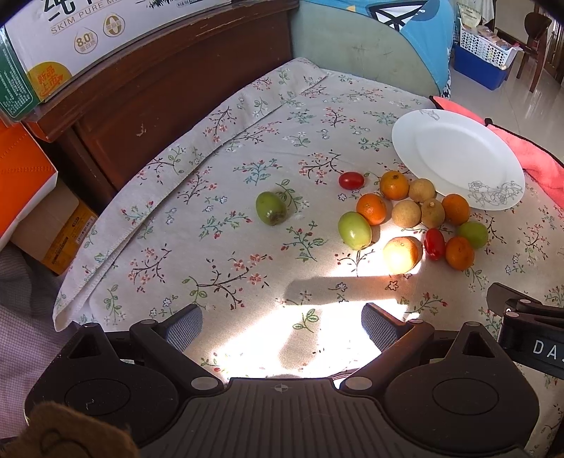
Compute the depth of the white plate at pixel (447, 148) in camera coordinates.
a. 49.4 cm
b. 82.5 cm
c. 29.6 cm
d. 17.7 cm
c.
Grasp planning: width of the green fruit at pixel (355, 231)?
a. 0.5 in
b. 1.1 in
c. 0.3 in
b.
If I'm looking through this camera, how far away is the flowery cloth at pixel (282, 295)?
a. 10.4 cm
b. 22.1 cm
b.
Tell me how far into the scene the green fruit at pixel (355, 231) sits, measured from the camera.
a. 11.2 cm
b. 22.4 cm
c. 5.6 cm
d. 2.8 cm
b.
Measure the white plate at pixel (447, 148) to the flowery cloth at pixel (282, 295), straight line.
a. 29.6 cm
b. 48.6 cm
a.
